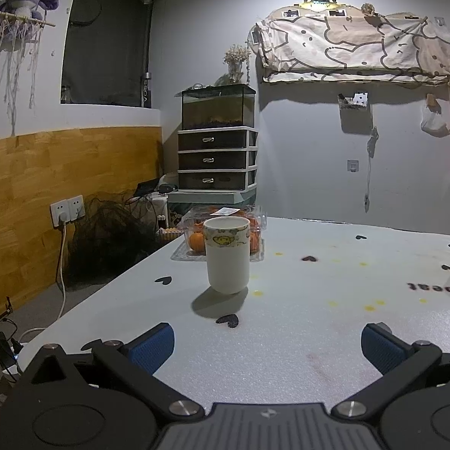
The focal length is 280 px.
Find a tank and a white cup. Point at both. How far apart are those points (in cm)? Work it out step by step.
Tank: at (225, 106), depth ≈ 111.3 cm
White cup: at (227, 235), depth ≈ 36.1 cm
Offset across the image ≈ 65.7 cm
Depth offset = 111.3 - 36.1 = 75.2 cm
Distance = √(offset across the image² + depth offset²) = √(65.7² + 75.2²) = 99.9 cm
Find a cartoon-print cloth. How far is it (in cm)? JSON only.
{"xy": [402, 48], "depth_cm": 93.4}
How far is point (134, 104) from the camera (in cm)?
121.6
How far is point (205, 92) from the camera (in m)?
1.110
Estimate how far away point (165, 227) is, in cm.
119.8
